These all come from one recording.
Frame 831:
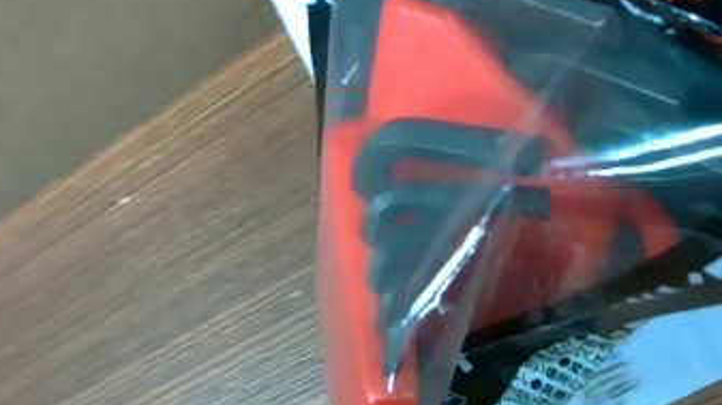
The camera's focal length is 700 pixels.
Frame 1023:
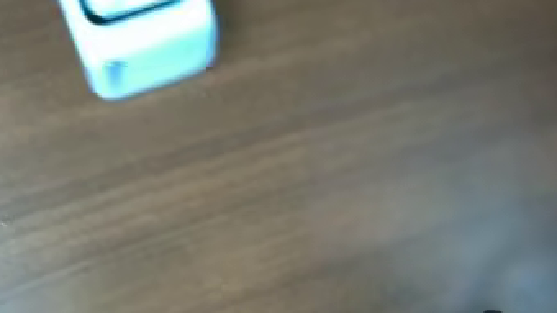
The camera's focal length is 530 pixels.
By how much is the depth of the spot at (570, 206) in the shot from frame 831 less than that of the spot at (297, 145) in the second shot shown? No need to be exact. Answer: 29 centimetres.
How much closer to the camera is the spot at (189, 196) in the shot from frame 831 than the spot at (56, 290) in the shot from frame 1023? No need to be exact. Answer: 7 centimetres.
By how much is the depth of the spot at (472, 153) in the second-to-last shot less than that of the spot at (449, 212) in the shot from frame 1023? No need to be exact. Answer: 30 centimetres.
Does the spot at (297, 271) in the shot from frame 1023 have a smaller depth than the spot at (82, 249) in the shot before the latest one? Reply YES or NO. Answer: NO.
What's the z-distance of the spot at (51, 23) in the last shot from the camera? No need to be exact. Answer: Around 38 centimetres.
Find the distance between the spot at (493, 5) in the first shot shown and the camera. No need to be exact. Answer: Around 10 centimetres.
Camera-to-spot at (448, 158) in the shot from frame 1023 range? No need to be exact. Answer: Around 41 centimetres.
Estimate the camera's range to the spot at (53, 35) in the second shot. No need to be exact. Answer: Around 38 centimetres.
